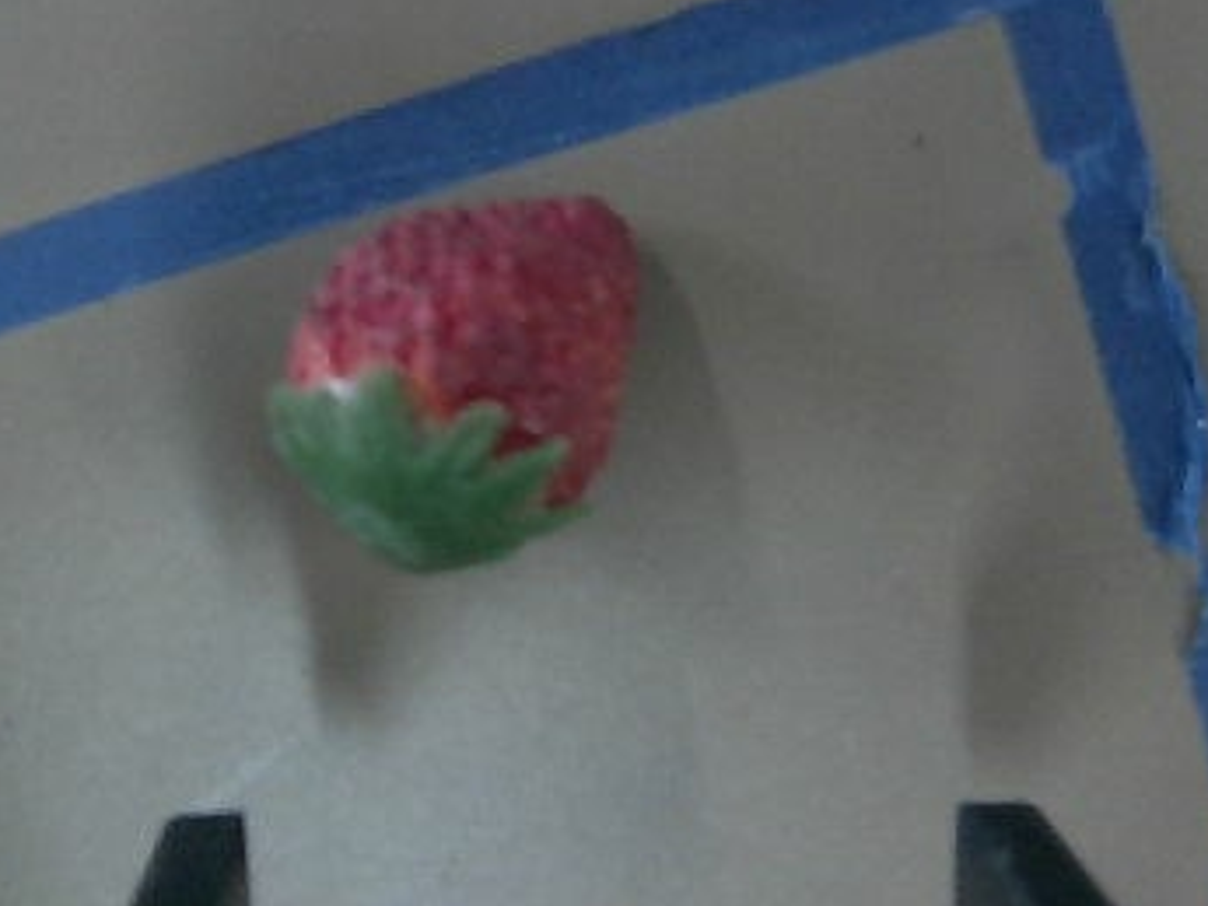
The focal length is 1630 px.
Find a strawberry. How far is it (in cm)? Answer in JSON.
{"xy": [442, 414], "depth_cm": 13.8}
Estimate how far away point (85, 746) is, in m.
0.18
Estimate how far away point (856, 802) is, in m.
0.17
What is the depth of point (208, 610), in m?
0.17
